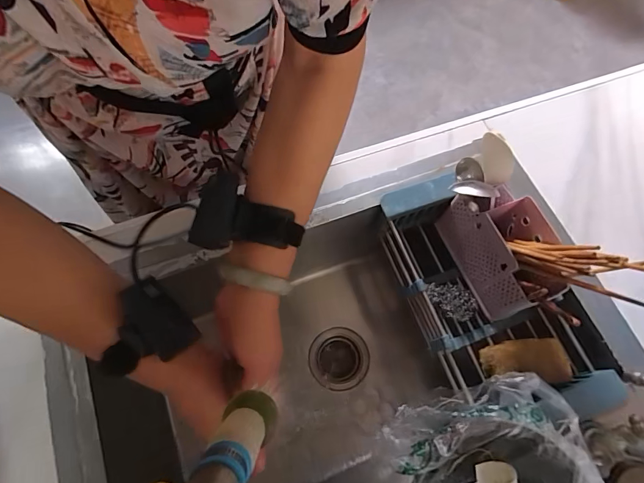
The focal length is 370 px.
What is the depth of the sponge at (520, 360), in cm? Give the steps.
Opposite edges: (480, 362), (571, 362)
Physical span ≈ 13.2 cm
Span in pixels = 571 − 480 = 91 px
Distance = focal length × physical span ÷ span in pixels = 370 × 13.2 ÷ 91 = 53.7 cm
